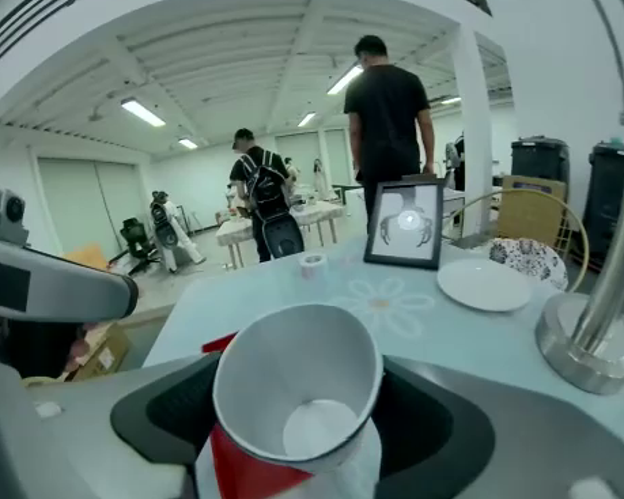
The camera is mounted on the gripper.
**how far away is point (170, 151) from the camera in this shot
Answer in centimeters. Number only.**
427.0

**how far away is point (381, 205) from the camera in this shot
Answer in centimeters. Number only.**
44.9

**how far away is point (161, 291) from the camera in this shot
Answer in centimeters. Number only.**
247.7

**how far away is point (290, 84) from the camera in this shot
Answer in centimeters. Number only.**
289.2

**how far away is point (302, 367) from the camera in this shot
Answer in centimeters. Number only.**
10.3

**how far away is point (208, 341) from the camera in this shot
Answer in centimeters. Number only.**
26.4

